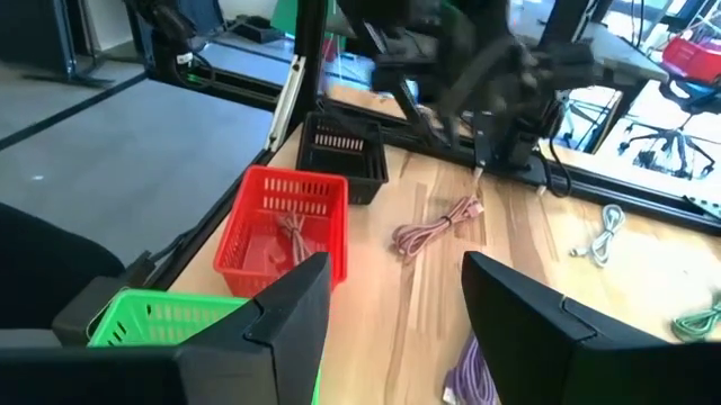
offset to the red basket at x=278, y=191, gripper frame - left by 4.5 inches, down by 3.3 inches, forward by 12.3 inches
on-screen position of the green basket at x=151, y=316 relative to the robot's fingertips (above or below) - below
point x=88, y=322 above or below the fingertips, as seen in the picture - below
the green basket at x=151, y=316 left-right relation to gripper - left
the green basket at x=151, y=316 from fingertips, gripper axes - left by 7.1 inches, down by 5.1 inches, forward by 5.5 inches
